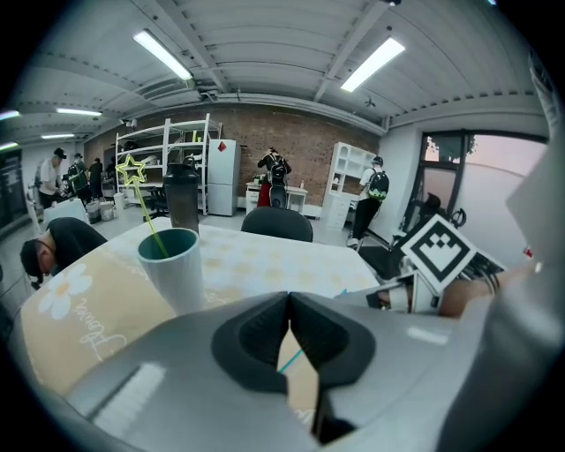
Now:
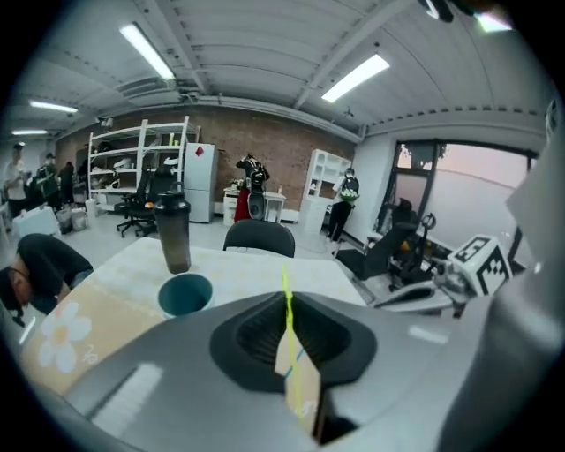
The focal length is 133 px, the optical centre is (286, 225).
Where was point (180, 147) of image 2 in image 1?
[203, 144]
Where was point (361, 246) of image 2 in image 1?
[386, 244]
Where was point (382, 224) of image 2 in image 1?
[409, 222]
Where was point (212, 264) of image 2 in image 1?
[220, 241]
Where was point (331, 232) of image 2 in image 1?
[355, 230]
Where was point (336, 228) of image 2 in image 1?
[361, 225]
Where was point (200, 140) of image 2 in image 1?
[222, 137]
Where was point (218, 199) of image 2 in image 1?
[241, 193]
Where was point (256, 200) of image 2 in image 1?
[277, 194]
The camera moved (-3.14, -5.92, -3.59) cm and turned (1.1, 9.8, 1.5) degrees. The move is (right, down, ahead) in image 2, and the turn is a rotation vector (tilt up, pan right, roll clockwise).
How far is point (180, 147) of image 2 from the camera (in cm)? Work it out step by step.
Same point in image 1: (203, 144)
Lens distortion: too large to triangulate
Depth ≈ 172.6 cm
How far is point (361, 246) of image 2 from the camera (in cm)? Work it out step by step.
Same point in image 1: (386, 244)
Lens distortion: too large to triangulate
Depth ≈ 288.2 cm
